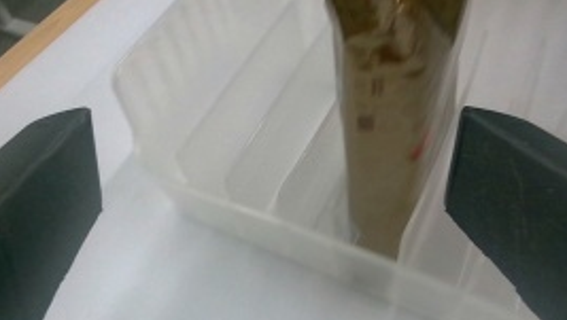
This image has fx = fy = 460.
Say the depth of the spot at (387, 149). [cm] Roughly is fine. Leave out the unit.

15

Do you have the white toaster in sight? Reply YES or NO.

NO

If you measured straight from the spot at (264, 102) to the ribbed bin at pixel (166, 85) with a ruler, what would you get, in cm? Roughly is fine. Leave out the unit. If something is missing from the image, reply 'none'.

8

